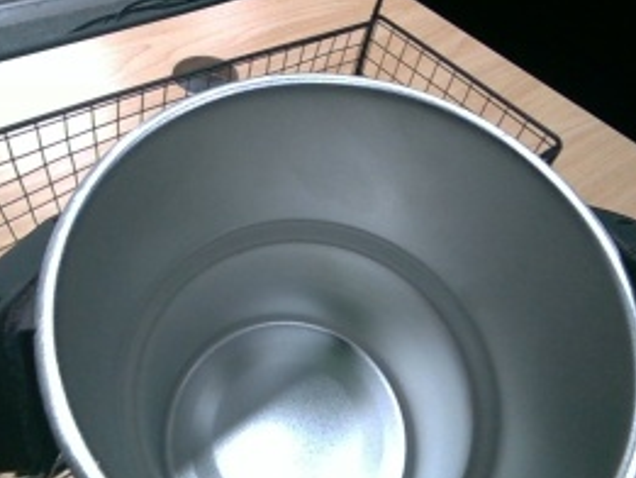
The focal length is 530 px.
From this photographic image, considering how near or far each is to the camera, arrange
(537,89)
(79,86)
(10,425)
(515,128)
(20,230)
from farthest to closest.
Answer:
(537,89)
(515,128)
(79,86)
(20,230)
(10,425)

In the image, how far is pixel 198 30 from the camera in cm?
43.7

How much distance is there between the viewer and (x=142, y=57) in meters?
0.401

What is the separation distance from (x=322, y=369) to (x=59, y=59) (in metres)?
0.369

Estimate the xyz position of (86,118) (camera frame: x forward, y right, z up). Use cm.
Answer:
(34.8, -15.5, 8.1)

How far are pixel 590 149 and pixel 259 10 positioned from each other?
11.85 inches

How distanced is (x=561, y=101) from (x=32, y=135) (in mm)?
407

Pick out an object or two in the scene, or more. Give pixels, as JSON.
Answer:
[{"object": "steel cup", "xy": [339, 313]}]

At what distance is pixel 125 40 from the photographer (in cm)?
41.2

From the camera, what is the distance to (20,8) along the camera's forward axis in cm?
151.3

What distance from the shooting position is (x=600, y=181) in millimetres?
390

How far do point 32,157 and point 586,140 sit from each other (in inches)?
15.69

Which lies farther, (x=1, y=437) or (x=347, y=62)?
(x=347, y=62)

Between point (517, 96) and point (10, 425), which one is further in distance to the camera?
point (517, 96)

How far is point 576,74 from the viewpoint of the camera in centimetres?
73.6

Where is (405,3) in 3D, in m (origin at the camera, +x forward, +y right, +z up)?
(0.517, 0.085, 0.229)

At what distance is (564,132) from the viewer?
0.421 meters

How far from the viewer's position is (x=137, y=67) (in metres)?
0.392
